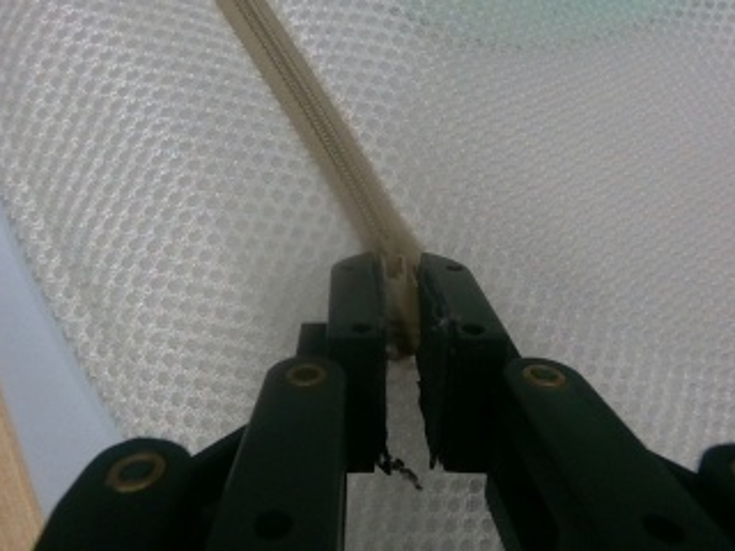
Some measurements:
[request] What's the range from the camera to pixel [405, 262]? Measure in centimeters. Round it. Spell it out.
[reply] Eleven centimetres
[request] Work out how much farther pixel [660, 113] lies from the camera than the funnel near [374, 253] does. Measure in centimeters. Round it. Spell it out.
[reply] Not in frame
[request] Estimate the distance that separates the zipper near [400, 276] and pixel [345, 324]. Measure in centimeters. Round it. Spell it out.
[reply] Four centimetres
